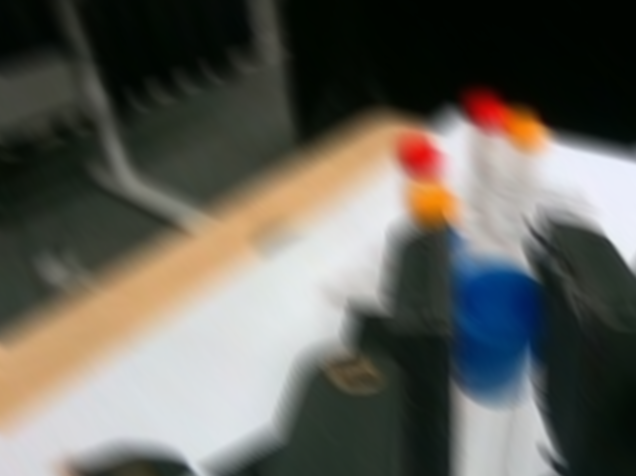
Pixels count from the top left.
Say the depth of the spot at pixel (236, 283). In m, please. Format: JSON {"estimate_m": 0.45}
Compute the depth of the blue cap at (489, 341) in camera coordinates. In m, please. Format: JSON {"estimate_m": 0.09}
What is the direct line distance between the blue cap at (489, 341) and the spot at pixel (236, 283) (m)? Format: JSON {"estimate_m": 0.38}
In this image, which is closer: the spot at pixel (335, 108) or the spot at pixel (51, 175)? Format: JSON {"estimate": "spot at pixel (335, 108)"}
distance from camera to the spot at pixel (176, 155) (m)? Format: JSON {"estimate_m": 2.10}
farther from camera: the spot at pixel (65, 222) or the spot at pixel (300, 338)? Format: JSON {"estimate": "spot at pixel (65, 222)"}
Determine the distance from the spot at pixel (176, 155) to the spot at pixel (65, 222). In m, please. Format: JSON {"estimate_m": 0.42}
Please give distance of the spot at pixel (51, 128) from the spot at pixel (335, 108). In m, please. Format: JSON {"estimate_m": 1.09}
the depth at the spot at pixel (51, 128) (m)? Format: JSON {"estimate_m": 2.23}
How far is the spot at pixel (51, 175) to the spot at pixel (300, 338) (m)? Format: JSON {"estimate_m": 1.84}
